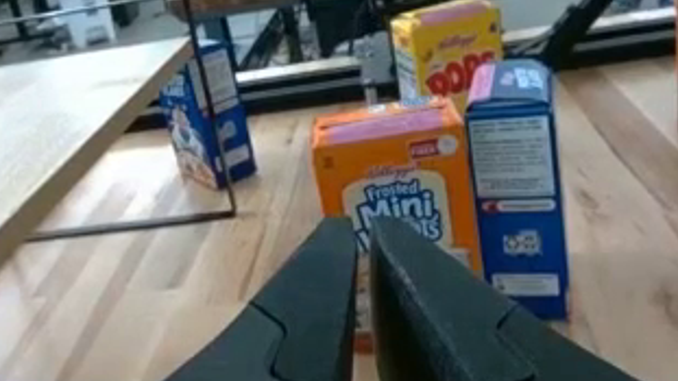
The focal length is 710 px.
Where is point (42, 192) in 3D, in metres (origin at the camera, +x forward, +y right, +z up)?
(0.280, -0.120, -0.001)

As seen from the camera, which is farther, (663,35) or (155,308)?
(663,35)

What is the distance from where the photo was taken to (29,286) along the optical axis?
51.6 cm

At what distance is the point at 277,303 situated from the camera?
0.076m

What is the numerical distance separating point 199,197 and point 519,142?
1.104ft

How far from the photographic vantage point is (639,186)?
49.9 cm

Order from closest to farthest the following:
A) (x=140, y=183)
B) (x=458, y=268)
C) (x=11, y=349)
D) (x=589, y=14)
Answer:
(x=458, y=268)
(x=11, y=349)
(x=140, y=183)
(x=589, y=14)

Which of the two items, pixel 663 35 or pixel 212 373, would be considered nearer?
pixel 212 373

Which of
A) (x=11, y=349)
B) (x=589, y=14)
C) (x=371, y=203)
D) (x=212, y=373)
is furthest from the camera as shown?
(x=589, y=14)

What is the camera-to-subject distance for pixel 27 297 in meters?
0.500

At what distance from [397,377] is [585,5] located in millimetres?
704

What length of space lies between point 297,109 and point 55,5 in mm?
4037

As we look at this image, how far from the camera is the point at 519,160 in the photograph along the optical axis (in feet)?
1.135

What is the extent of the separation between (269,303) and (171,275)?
43.7cm

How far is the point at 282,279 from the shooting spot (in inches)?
3.27

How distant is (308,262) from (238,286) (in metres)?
0.390

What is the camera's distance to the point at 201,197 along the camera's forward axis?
23.86 inches

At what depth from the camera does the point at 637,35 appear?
74.2 cm

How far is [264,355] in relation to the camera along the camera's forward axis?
6.5 centimetres

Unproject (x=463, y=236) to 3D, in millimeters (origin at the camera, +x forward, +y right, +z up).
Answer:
(359, 61, -22)

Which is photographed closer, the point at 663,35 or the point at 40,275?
the point at 40,275

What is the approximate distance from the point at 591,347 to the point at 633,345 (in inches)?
0.77

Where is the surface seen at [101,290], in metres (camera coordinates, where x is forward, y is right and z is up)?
(0.492, -0.167, -0.069)
